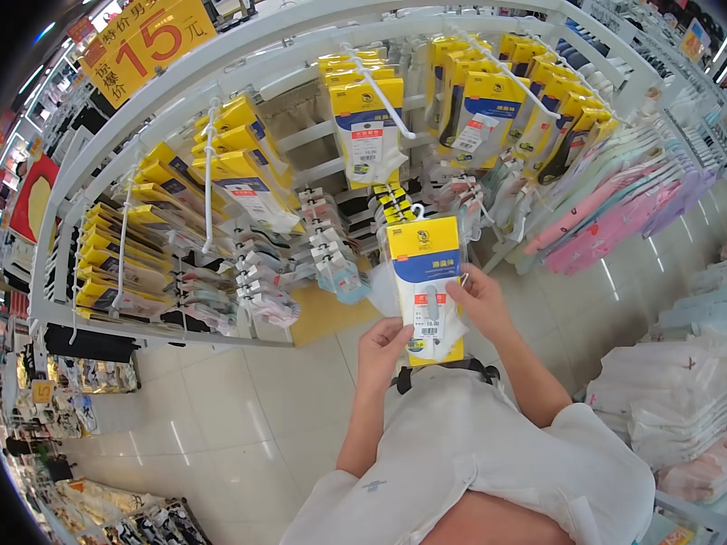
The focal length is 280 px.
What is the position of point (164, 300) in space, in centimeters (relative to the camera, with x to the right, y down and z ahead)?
(-46.1, 5.8, 51.9)

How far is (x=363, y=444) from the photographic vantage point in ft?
1.30

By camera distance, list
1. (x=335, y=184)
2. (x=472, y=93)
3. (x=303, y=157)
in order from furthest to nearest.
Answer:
(x=335, y=184)
(x=303, y=157)
(x=472, y=93)

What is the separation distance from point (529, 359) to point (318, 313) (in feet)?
4.56

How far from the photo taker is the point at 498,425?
273 mm

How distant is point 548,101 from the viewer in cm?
32.6

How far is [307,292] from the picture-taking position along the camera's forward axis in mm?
1668

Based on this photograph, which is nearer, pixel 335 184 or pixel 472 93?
pixel 472 93

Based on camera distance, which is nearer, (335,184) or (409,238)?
(409,238)

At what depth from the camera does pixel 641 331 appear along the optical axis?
4.585ft

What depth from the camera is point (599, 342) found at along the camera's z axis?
51.20 inches

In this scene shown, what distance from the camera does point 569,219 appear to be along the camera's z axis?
2.409ft

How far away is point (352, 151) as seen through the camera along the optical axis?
0.41 m

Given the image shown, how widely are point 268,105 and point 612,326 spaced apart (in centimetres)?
220.6

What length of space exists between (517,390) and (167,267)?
2.470ft

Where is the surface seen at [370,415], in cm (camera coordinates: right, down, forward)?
(0.7, 22.2, 39.6)

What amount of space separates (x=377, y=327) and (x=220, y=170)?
1.041 ft

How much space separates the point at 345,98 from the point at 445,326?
1.145 ft

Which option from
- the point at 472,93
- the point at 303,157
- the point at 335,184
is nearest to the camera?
the point at 472,93

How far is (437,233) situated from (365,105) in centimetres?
19.5

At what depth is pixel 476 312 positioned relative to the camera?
0.36 metres

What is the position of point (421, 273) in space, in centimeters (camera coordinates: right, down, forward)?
(7.8, 0.1, 37.2)
